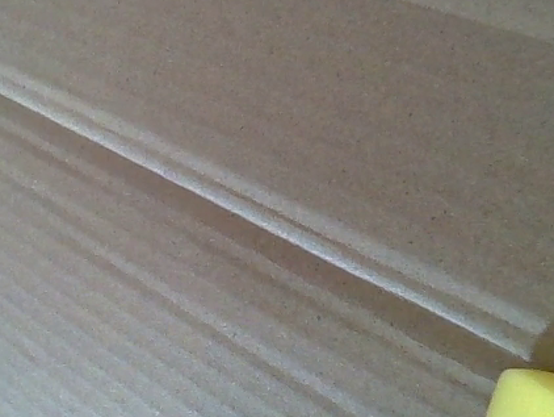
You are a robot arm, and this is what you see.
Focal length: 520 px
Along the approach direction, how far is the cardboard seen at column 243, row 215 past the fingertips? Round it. 3 centimeters
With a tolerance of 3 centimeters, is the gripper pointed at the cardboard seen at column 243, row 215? Yes
